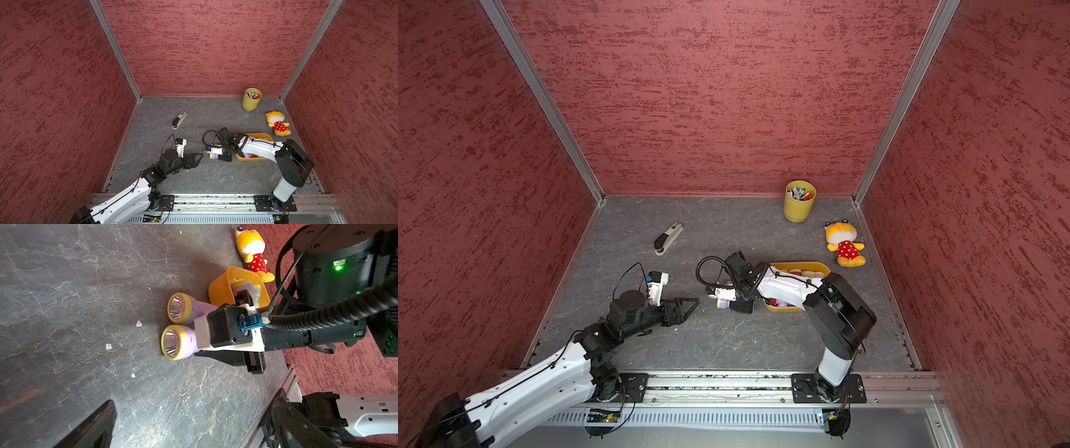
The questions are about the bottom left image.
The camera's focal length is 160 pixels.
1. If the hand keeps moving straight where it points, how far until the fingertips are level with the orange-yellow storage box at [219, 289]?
25.7 centimeters
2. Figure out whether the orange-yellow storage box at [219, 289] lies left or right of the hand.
right
